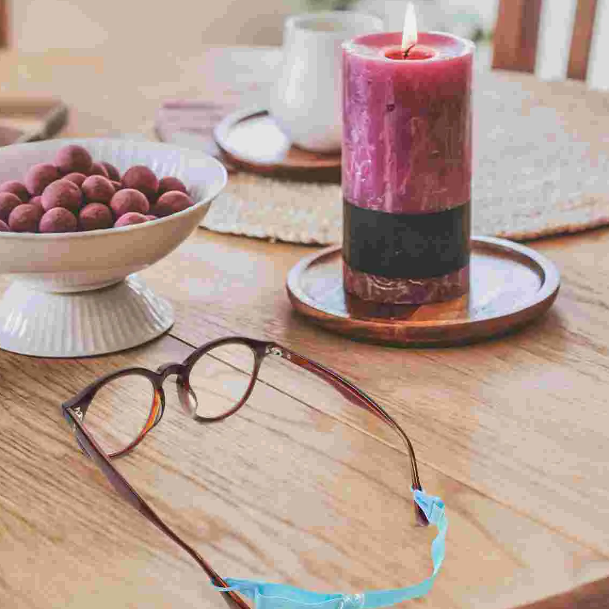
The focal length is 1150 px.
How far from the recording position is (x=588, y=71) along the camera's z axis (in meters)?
1.58

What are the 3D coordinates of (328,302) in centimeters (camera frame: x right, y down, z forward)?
(2, 0, 84)

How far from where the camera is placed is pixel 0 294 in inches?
35.1

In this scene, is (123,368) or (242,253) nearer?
(123,368)

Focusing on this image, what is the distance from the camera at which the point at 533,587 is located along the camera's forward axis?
21.4 inches

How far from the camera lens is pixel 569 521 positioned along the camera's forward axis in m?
0.59

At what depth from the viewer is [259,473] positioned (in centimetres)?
65

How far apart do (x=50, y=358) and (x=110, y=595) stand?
10.7 inches

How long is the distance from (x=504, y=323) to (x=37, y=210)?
0.32m

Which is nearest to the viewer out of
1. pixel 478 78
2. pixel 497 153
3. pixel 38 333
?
pixel 38 333

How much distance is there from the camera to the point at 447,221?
80cm

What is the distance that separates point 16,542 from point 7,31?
2.96 m

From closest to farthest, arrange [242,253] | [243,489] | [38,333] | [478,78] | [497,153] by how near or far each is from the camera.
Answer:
1. [243,489]
2. [38,333]
3. [242,253]
4. [497,153]
5. [478,78]

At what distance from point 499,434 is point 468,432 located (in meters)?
0.02

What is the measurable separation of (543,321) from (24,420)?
37 cm

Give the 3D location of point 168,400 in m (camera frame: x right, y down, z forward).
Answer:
(-0.09, 0.06, 0.73)

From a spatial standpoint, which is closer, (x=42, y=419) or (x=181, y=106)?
(x=42, y=419)

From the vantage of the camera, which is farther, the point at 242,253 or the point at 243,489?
the point at 242,253

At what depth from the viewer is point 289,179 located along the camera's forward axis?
112cm

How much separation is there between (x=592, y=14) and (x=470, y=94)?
33.1 inches

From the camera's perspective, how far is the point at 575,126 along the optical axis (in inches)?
49.3

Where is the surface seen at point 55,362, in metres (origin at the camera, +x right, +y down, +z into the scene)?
(-0.17, 0.04, 0.78)

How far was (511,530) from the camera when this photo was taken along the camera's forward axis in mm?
586
